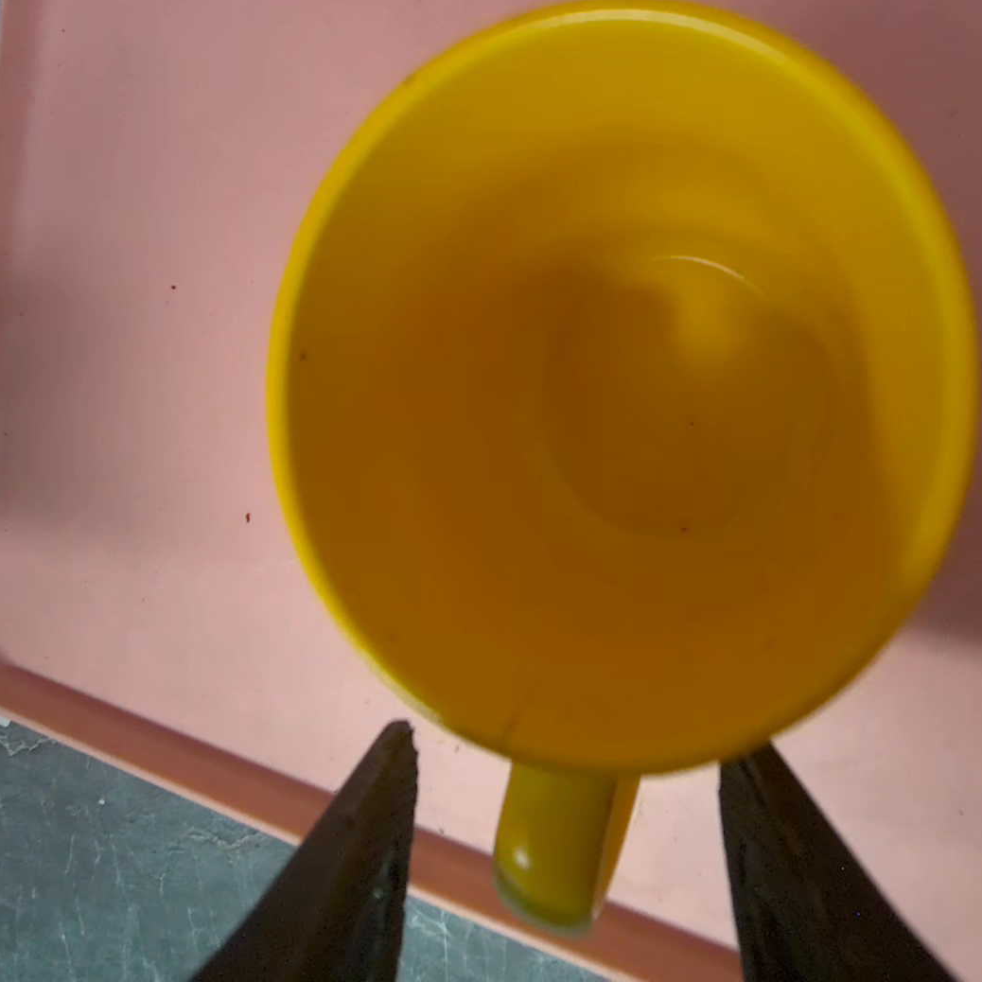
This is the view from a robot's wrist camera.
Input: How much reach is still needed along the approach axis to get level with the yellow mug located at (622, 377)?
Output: Still 85 mm.
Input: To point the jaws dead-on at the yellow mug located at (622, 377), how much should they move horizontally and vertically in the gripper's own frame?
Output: Go 18 mm right and 19 mm up.
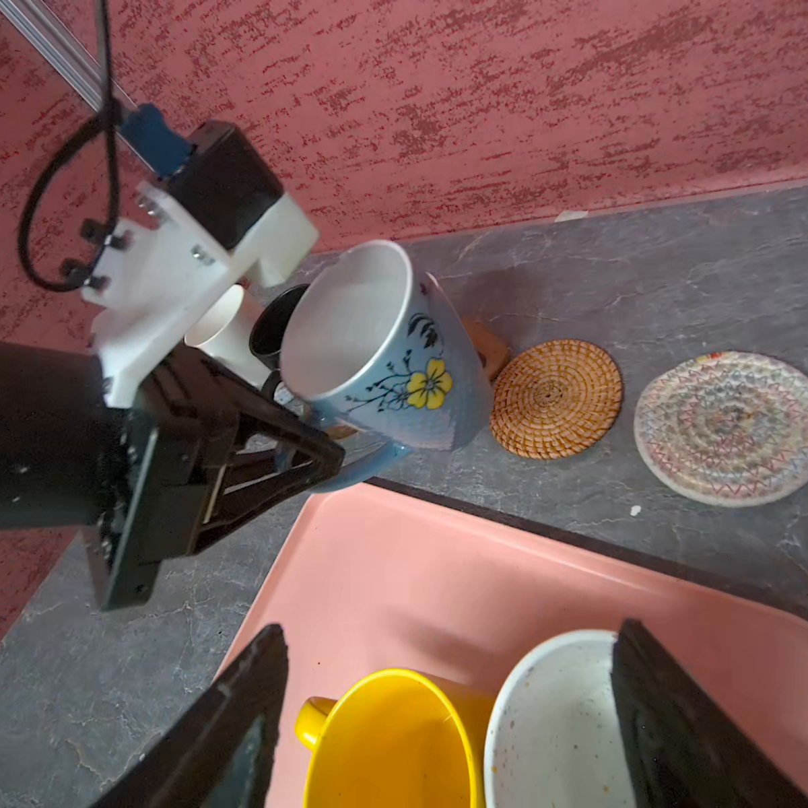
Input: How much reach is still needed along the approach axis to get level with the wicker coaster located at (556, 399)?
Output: Still 254 mm.
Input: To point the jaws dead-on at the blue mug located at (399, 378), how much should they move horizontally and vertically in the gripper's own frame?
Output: Go 16 mm left and 5 mm up.
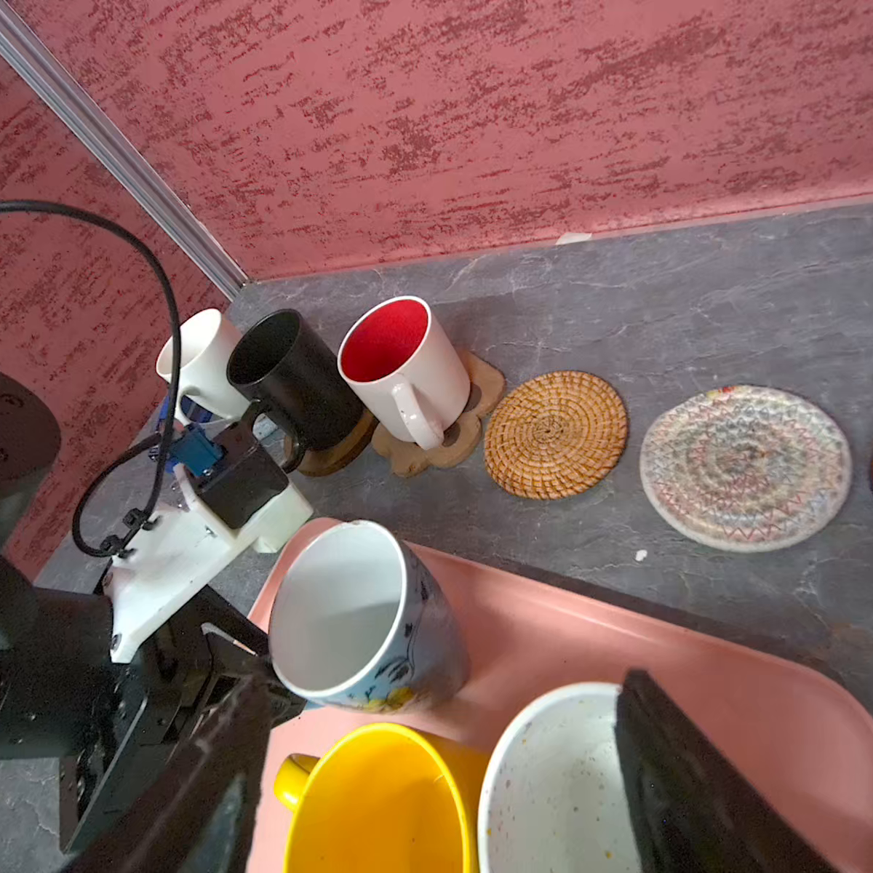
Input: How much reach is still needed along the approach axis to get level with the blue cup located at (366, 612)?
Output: Still 146 mm.
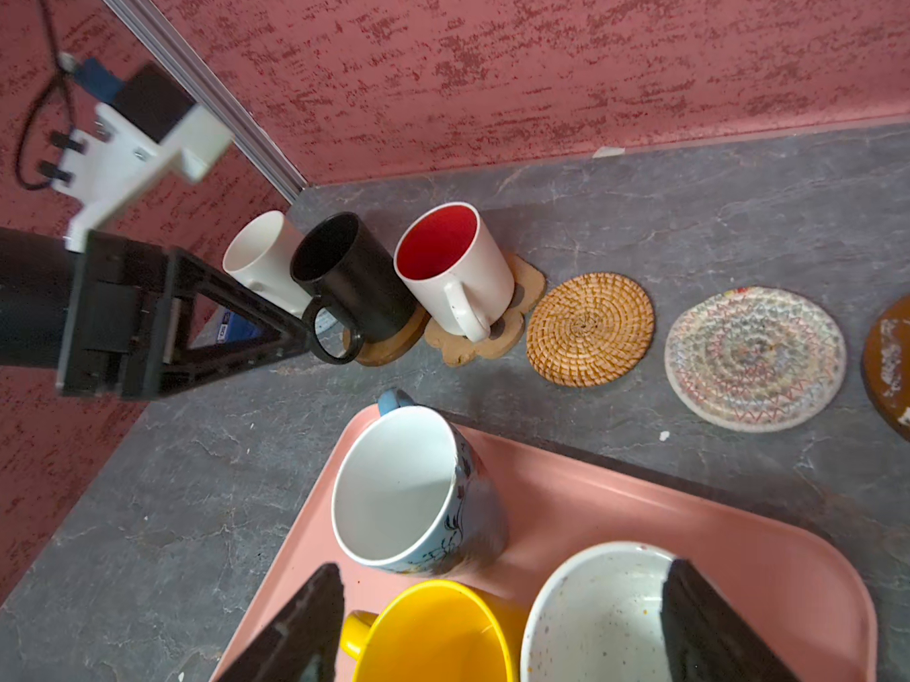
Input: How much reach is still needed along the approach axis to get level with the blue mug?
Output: Still 158 mm.
